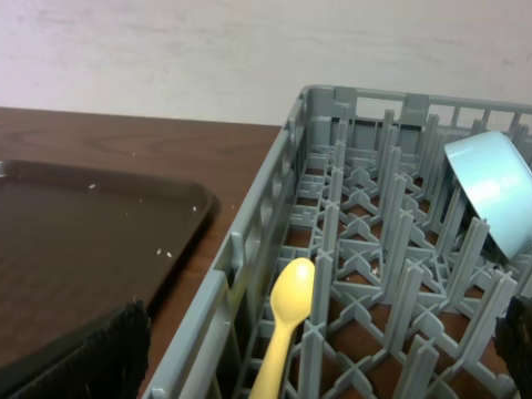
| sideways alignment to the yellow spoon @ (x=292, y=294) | Left: 2.0 centimetres. |
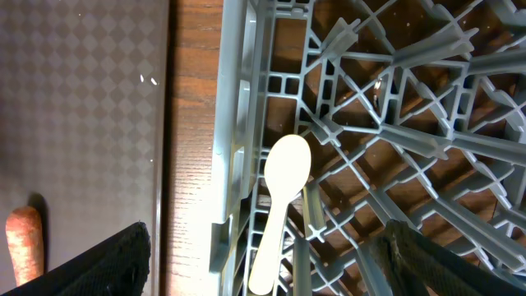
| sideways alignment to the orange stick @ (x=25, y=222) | Left: 22.9 centimetres. |
